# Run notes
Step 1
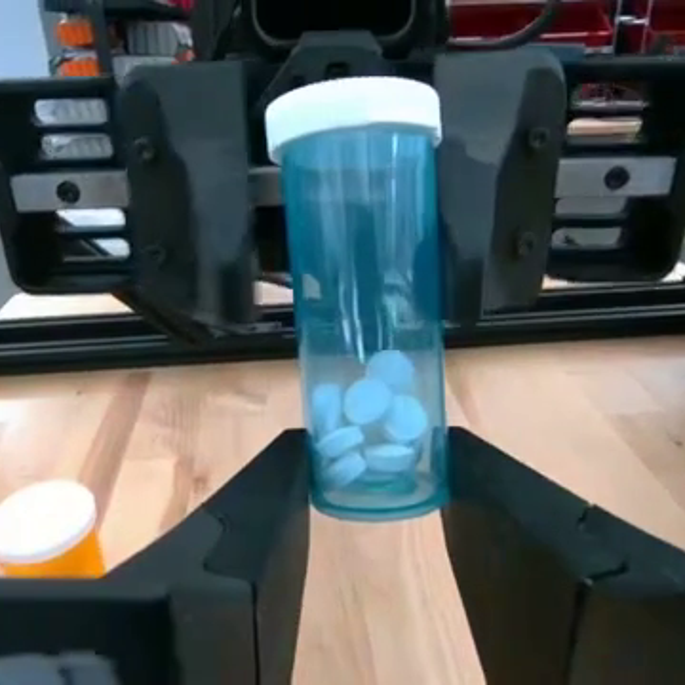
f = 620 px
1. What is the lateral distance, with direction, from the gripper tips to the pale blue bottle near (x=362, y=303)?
0.003 m left
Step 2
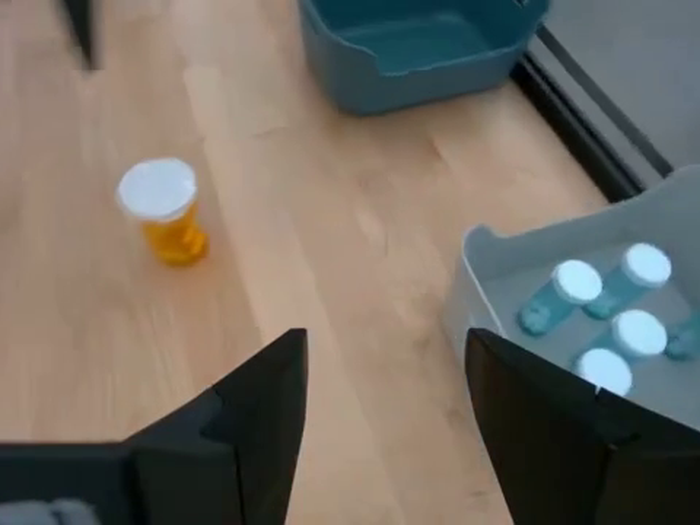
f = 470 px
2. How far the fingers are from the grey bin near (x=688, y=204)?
~0.311 m
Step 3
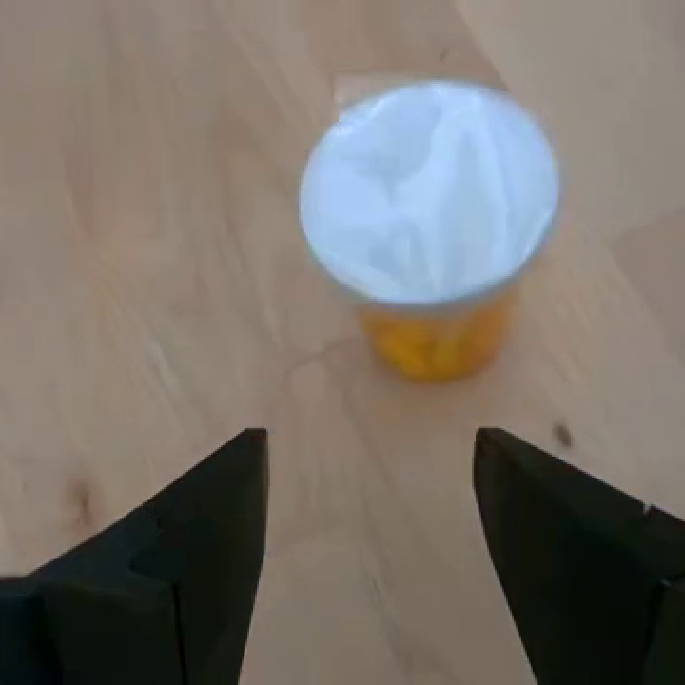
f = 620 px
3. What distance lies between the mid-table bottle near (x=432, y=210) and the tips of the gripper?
~0.044 m
